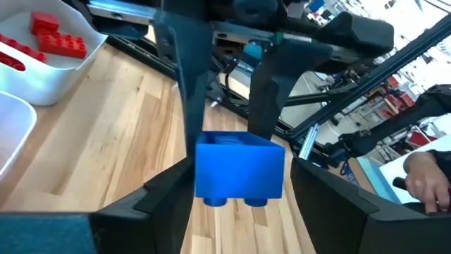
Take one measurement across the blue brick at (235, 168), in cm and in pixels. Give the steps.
Actual size ~ 3.4 cm
Opposite edges: (195, 168), (283, 169)
Size in the image = sqrt((283 - 195)**2 + (169 - 168)**2) = 88 px
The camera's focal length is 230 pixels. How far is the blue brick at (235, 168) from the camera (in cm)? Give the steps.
Depth = focal length * actual size / size in the image = 230 * 3.4 / 88 = 8.9 cm
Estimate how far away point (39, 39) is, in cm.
35.2
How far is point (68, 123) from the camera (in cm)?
32.2
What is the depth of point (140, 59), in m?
0.508
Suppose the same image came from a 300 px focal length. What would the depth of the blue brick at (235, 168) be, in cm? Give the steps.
Depth = focal length * actual size / size in the image = 300 * 3.4 / 88 = 11.6 cm
